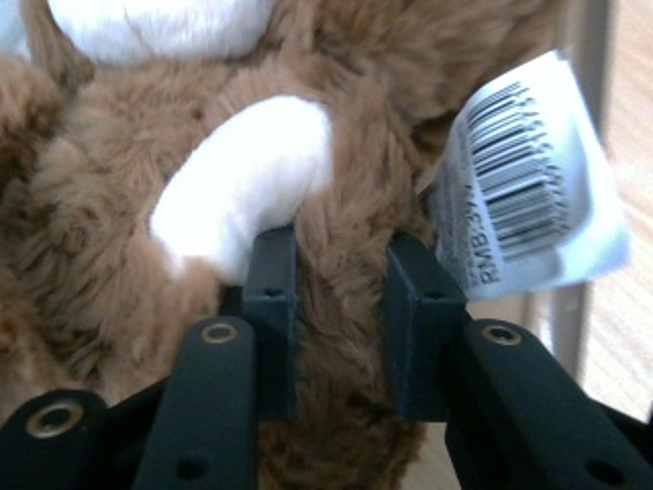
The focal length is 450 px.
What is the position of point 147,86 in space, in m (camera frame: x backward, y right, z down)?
(-0.094, -0.039, -0.035)

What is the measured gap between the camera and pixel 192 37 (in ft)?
0.30

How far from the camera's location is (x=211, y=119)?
0.313ft

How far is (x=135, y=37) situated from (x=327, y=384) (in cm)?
8.3

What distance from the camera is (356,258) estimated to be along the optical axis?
0.10 metres

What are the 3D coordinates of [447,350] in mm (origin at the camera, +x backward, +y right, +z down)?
(-76, 20, 18)

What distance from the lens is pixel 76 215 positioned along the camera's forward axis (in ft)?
0.29

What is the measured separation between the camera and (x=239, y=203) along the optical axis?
9.0 cm

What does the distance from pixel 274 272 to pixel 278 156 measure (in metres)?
0.03

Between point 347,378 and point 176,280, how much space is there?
40 millimetres

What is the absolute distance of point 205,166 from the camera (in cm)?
9.0

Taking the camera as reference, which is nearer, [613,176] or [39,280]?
[39,280]

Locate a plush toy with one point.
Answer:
(11, 284)

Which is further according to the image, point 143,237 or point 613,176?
point 613,176

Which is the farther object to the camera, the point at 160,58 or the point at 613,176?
the point at 613,176

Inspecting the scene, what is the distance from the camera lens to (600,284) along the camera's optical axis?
0.22m

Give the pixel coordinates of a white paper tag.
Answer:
(525,174)

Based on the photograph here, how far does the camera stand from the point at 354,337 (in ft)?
0.31

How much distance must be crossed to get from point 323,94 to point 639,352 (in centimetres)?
20.0
